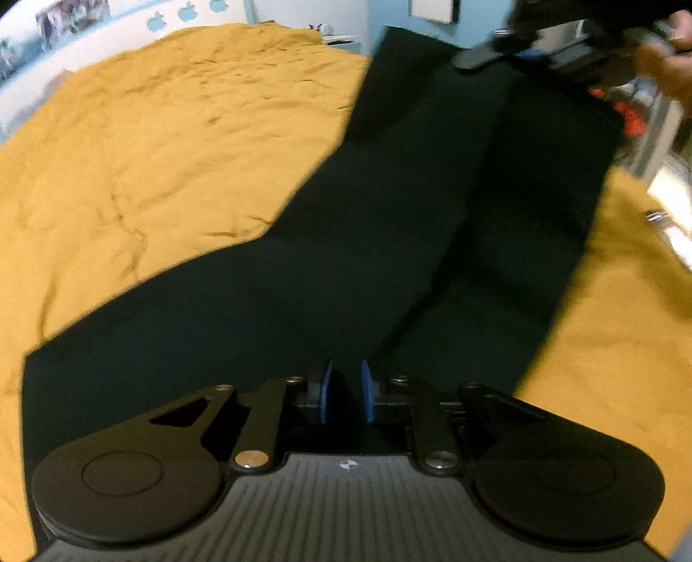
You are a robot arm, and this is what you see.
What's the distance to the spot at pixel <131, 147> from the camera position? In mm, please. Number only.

429

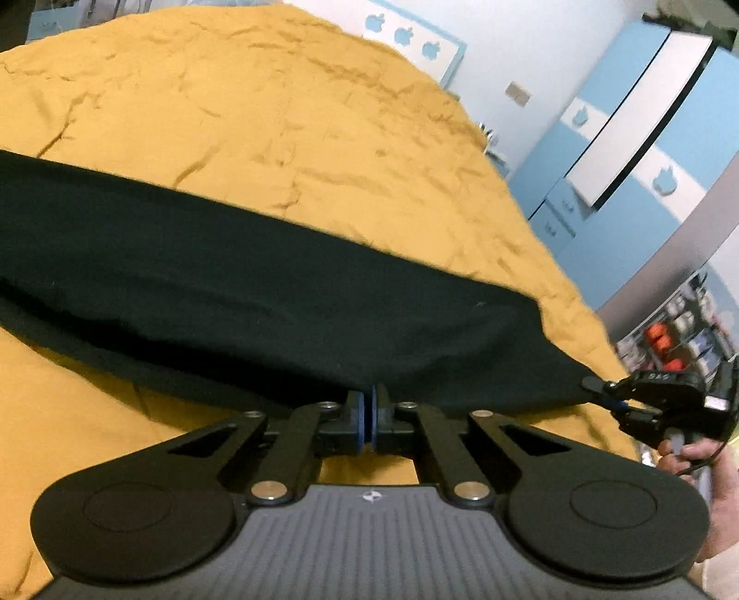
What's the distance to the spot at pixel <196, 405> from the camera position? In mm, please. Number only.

167

